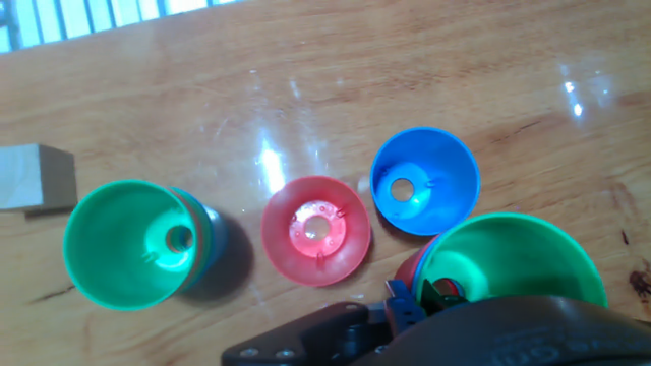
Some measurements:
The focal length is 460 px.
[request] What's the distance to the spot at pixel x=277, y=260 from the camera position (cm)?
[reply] 32.8
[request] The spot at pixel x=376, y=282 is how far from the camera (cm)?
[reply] 40.7
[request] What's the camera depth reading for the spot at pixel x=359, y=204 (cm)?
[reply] 33.2
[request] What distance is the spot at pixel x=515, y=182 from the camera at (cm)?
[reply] 41.5
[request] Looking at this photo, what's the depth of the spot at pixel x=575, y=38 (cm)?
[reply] 42.5
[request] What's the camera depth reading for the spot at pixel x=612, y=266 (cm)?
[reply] 41.1
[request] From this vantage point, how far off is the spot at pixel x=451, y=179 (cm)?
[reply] 36.9
